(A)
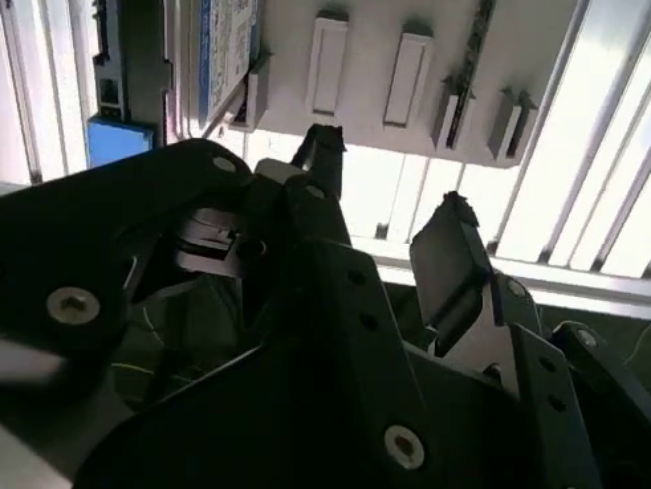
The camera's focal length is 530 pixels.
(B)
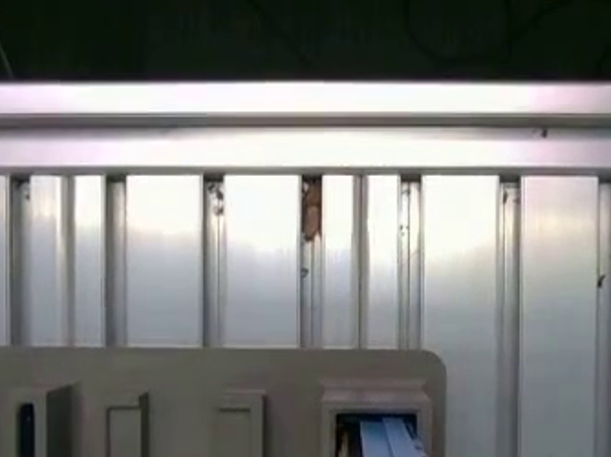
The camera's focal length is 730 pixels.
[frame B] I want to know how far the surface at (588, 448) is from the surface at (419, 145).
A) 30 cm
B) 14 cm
B) 14 cm
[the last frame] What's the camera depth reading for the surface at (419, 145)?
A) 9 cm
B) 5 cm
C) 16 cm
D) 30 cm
D) 30 cm
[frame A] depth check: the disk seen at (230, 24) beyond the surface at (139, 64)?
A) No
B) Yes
B) Yes
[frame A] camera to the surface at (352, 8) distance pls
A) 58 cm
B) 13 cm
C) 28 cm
C) 28 cm
